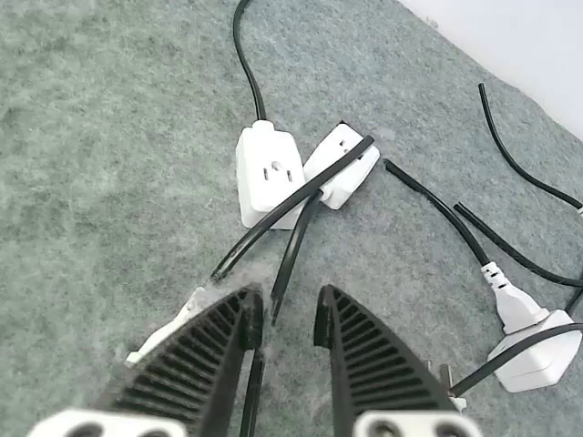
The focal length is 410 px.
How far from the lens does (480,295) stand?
0.798 feet

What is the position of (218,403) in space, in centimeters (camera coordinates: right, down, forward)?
(-1.7, 3.9, 8.7)

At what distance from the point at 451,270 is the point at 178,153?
0.167 m

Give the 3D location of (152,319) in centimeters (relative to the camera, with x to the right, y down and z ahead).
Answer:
(-5.8, 3.9, 16.1)

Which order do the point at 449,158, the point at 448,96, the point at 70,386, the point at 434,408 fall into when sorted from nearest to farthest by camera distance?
the point at 434,408 < the point at 70,386 < the point at 449,158 < the point at 448,96

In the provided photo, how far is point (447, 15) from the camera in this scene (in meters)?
0.369

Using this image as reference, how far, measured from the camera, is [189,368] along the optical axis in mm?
90

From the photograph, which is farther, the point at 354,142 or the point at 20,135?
the point at 354,142

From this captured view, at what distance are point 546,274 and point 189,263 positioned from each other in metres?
0.230

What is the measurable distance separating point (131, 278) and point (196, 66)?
0.131 meters

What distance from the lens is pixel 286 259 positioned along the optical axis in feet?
0.563

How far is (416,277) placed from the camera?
9.02 inches

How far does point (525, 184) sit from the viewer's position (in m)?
0.320

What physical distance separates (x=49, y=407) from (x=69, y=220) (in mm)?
70

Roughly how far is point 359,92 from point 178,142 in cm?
14.1

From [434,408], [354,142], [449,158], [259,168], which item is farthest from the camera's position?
[449,158]

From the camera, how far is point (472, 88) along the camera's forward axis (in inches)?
14.01

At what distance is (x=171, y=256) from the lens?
0.176 meters

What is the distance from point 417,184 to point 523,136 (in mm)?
156

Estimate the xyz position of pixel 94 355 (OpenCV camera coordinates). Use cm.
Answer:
(-7.4, 4.9, 14.8)

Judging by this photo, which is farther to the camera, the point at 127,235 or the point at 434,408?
the point at 127,235

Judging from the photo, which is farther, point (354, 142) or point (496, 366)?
point (354, 142)

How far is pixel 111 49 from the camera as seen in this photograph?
0.710 ft
